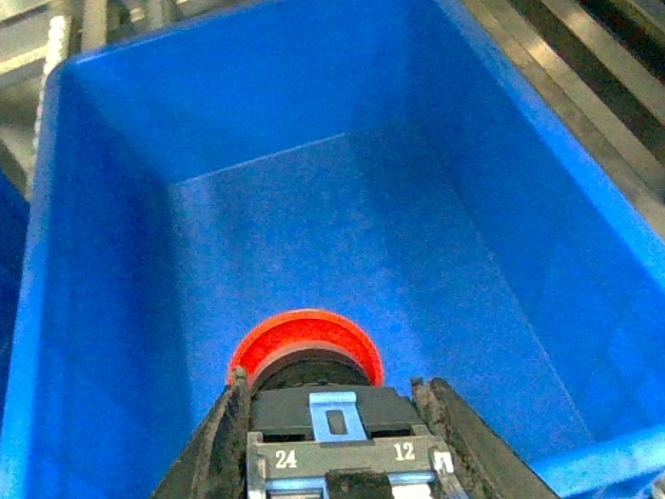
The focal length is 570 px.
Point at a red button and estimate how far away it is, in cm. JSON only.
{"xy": [308, 342], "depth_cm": 12.0}
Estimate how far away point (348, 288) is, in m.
0.485
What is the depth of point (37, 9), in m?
0.986
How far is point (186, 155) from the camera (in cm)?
58.6
